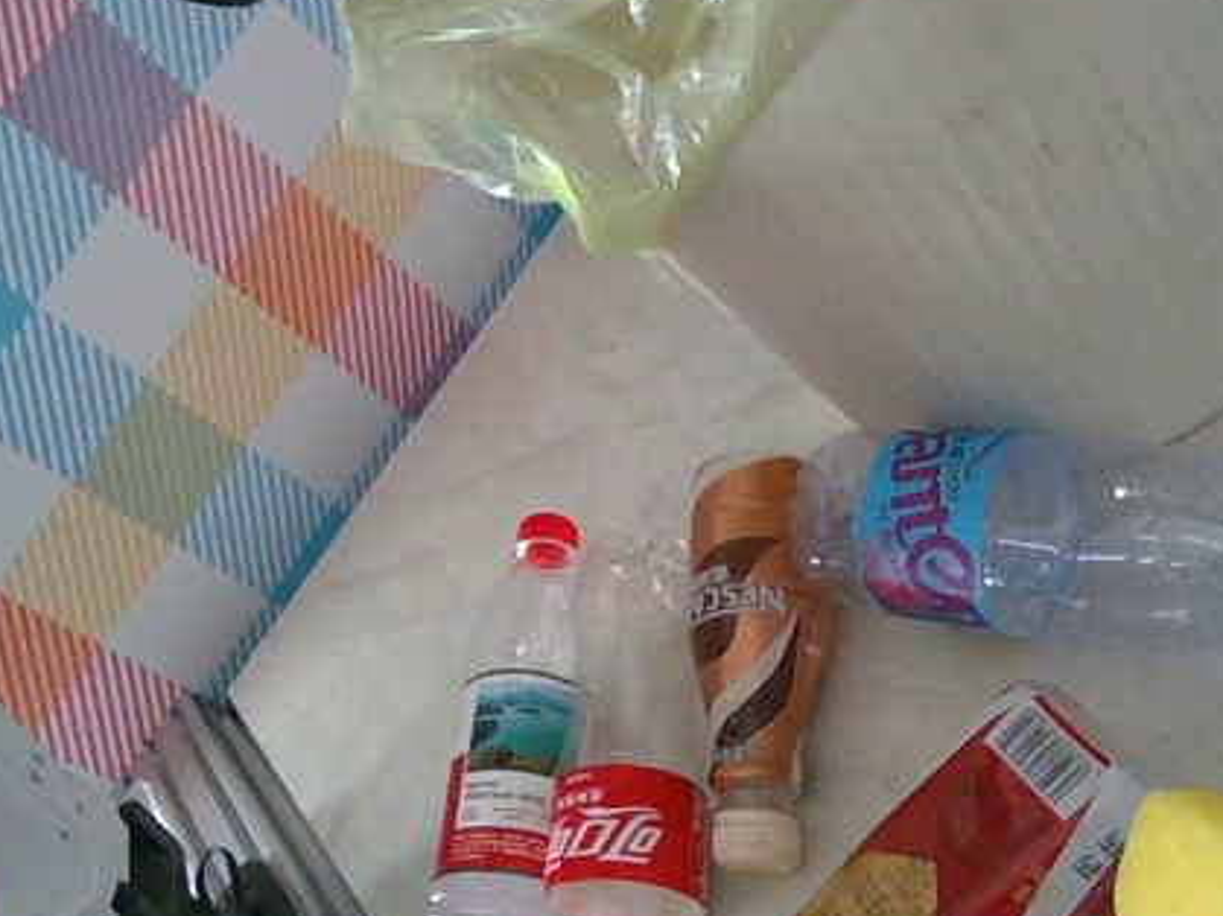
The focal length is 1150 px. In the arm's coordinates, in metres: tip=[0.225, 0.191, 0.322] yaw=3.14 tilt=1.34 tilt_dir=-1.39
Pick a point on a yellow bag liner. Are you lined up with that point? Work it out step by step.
Yellow bag liner: pixel (570, 48)
Where the gripper would land if lowered vertically: below the picture
Offset right in the picture ≈ -0.017 m
Offset up in the picture ≈ 0.239 m
Picture right, in the arm's axes = (cos(yaw), sin(yaw)) = (cos(3.14), sin(3.14)) = (-1.000, 0.002)
Picture up, in the arm's axes = (-sin(yaw), cos(yaw)) = (-0.002, -1.000)
Move = offset right * picture right + offset up * picture up = -0.017 * (-1.000, 0.002) + 0.239 * (-0.002, -1.000) = (0.017, -0.239) m
Target = tip + move = (0.225, 0.191) + (0.017, -0.239) = (0.242, -0.048) m
Distance to move = sqrt(0.017^2 + (-0.239)^2) = 0.240 m
Lined up (within 0.02 m)? 0.240 >= 0.02, so no
